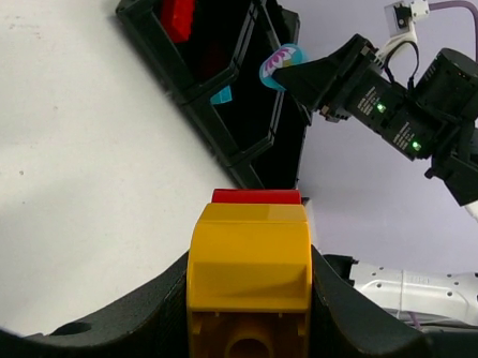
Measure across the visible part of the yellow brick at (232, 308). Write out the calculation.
Physical size ≈ 3.1 cm
Endpoints: (187, 308), (310, 308)
Size in the image = 310 - 187 = 123 px
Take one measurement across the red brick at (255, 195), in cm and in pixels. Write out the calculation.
Physical size ≈ 3.0 cm
Endpoints: (212, 195), (300, 197)
Size in the image = √((300 - 212)² + (197 - 195)²) = 88 px
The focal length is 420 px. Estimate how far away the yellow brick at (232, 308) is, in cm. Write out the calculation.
Depth = focal length · physical size / size in the image = 420 · 3.1 / 123 = 10.6 cm
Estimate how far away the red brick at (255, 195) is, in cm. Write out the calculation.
Depth = focal length · physical size / size in the image = 420 · 3.0 / 88 = 14.3 cm
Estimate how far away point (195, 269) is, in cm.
10.3
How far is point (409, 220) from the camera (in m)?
0.901
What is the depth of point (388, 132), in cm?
47.3
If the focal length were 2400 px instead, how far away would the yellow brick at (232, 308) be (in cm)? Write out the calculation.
Depth = focal length · physical size / size in the image = 2400 · 3.1 / 123 = 60.5 cm
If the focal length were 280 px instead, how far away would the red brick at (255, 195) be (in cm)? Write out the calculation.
Depth = focal length · physical size / size in the image = 280 · 3.0 / 88 = 9.5 cm
